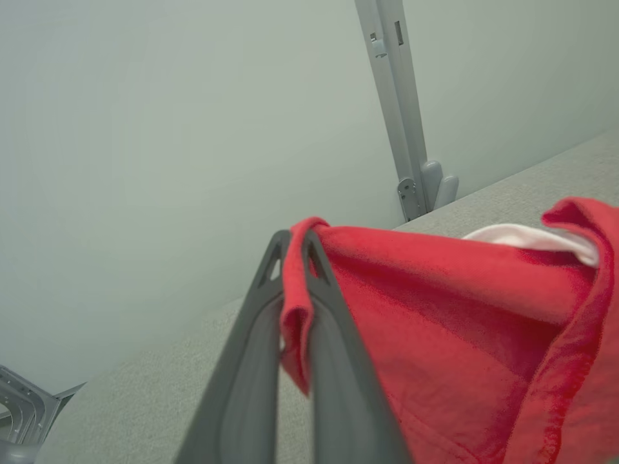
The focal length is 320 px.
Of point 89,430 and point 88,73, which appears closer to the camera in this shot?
point 89,430

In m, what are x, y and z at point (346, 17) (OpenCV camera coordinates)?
(0.054, -0.309, 0.442)

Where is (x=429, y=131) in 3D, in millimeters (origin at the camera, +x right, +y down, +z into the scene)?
(219, -184, 587)

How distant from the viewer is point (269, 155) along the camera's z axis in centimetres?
52.4

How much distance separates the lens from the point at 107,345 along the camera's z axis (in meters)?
0.673

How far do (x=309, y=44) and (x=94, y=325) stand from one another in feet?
2.265

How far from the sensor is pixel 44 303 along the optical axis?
58.2cm

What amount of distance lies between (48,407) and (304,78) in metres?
0.960

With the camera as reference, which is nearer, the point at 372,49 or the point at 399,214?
the point at 372,49

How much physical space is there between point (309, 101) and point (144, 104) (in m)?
0.251

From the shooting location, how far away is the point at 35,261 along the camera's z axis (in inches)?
20.87

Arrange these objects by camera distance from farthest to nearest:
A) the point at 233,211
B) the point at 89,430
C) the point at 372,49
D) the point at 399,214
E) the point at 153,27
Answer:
the point at 399,214 > the point at 233,211 > the point at 372,49 > the point at 153,27 > the point at 89,430

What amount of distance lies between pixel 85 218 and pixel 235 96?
0.334 metres

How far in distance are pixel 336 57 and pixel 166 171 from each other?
322 millimetres

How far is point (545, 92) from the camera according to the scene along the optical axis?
58.7 cm

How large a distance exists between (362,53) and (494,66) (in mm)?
242

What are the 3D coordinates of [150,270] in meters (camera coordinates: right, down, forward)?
(-0.309, 0.075, 0.591)

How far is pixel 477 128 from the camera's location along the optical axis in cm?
60.3

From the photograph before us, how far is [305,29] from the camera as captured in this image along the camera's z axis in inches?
17.26

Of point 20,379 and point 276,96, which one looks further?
point 20,379

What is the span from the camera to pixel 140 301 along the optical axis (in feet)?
2.057

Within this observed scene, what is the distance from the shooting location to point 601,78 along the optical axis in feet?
1.945

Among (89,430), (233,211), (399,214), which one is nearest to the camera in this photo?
(89,430)
